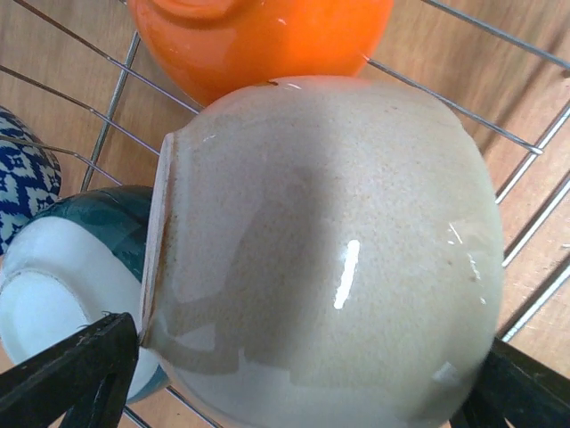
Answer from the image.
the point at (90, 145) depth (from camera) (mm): 240
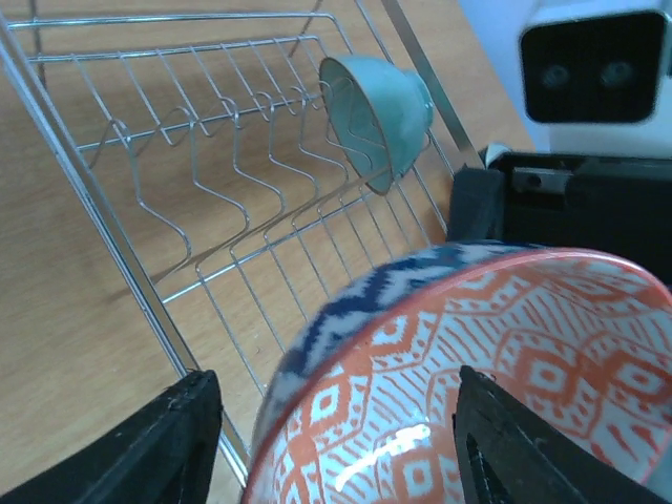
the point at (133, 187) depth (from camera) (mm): 294
